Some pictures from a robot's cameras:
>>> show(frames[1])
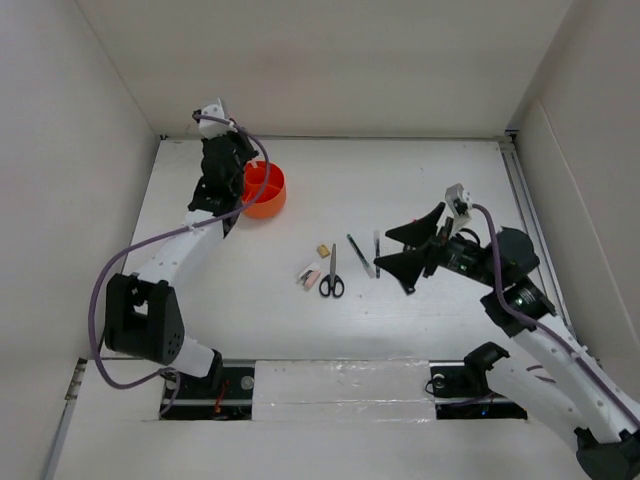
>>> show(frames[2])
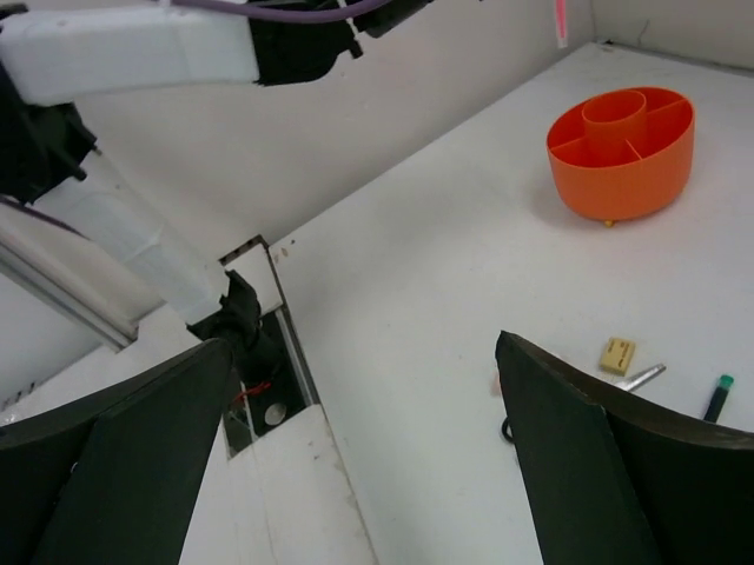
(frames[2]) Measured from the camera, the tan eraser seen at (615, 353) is 430 millimeters away.
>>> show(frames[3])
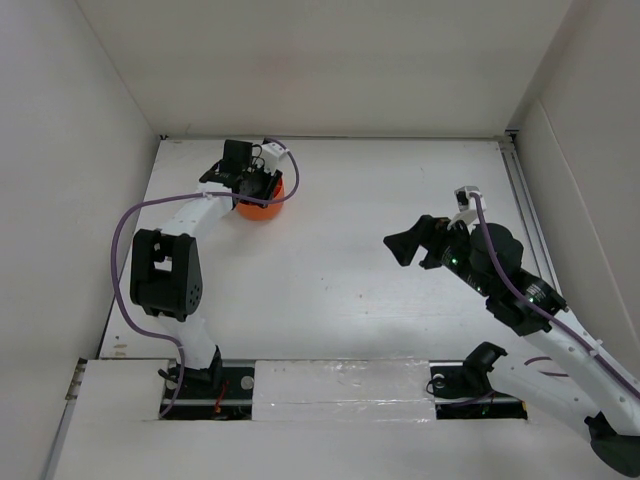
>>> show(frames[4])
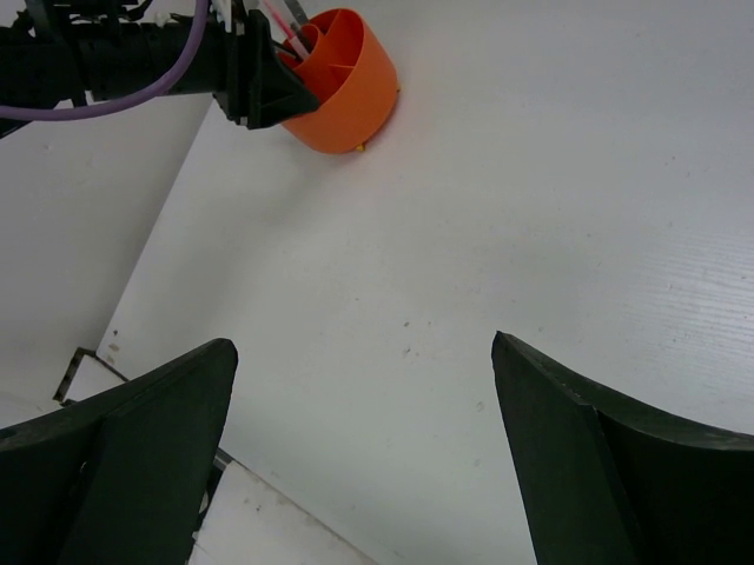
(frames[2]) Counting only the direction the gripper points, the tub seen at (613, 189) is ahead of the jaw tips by 312 millimeters.
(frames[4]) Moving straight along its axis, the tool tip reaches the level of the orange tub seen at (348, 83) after 389 millimeters.
